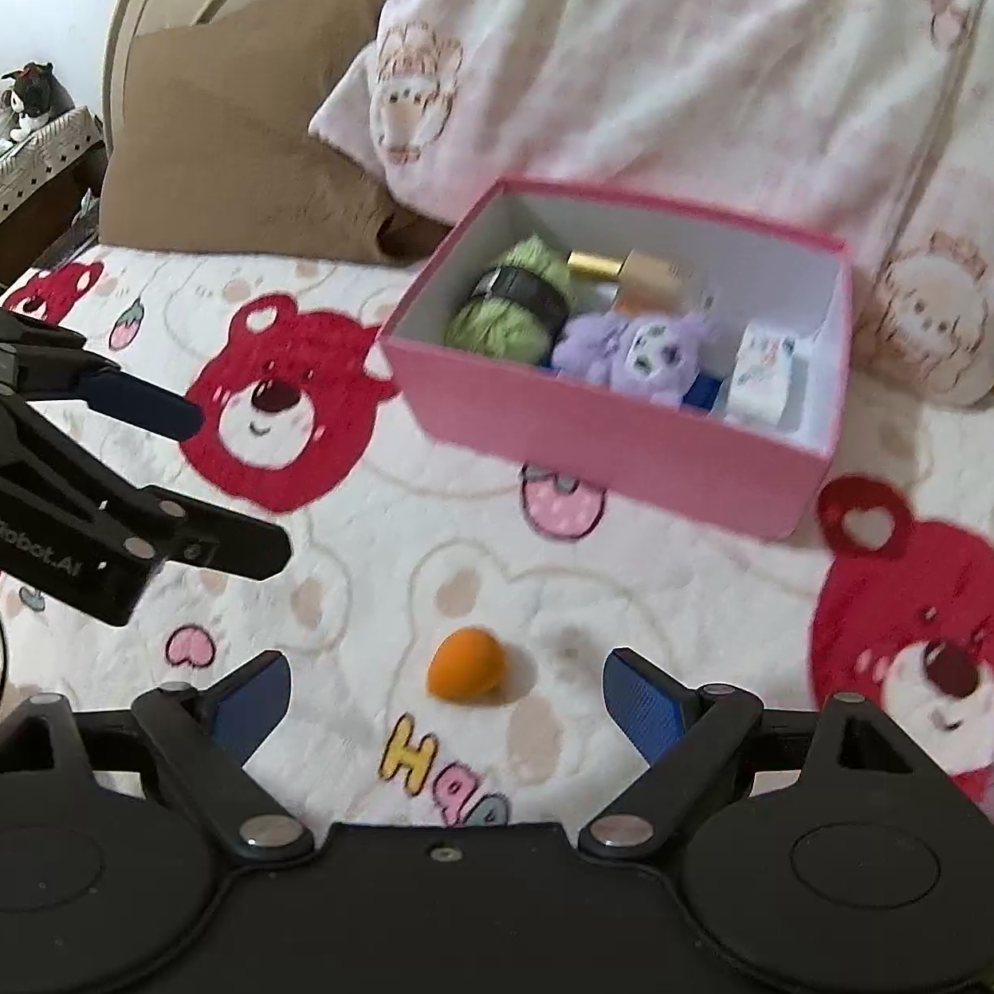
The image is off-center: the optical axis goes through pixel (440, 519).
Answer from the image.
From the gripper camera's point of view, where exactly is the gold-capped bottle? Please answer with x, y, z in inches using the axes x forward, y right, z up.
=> (15.8, 5.6, 7.4)
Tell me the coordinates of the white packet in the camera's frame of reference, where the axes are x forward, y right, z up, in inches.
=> (15.2, 9.4, 4.5)
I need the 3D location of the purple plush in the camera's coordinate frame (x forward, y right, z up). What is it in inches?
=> (15.0, 5.4, 4.7)
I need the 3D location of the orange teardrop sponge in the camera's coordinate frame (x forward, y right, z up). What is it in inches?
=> (13.1, 0.5, -3.1)
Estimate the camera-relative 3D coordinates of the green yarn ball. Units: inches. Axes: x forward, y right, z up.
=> (15.8, 2.0, 6.0)
